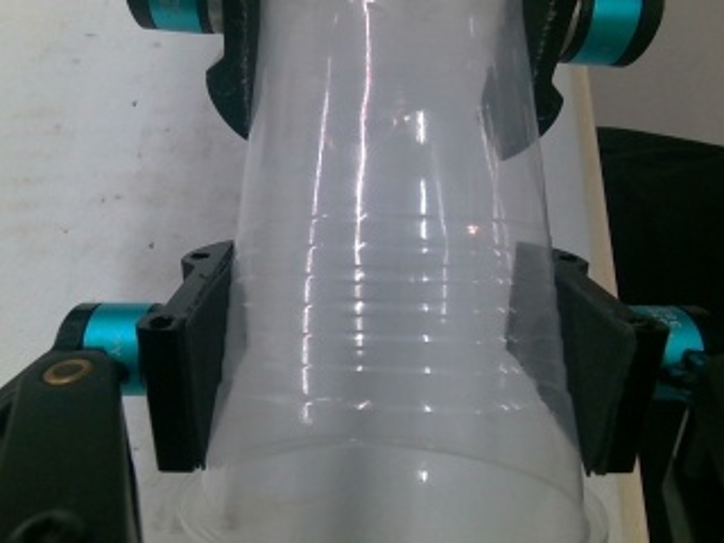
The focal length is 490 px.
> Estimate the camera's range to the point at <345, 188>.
0.078 m
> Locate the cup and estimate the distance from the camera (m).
<388, 227>, 0.078 m
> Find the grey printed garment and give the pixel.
not in frame
